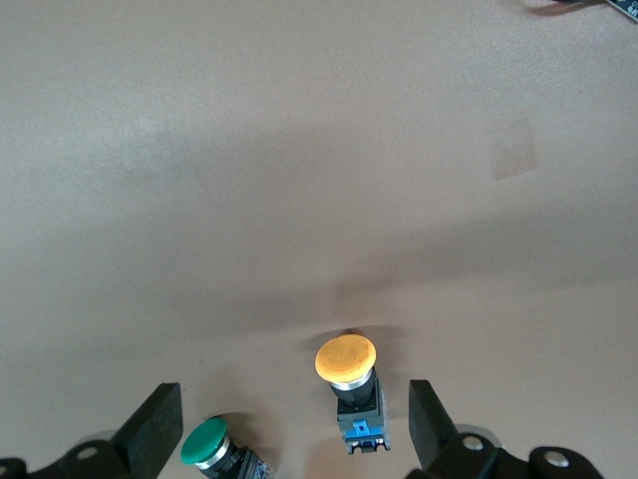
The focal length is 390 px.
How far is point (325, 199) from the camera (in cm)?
23.5
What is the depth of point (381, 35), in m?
0.202
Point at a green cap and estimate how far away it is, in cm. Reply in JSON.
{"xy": [200, 446], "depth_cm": 28.2}
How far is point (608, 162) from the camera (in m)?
0.212
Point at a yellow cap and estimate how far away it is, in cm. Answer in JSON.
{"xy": [344, 359], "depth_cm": 24.0}
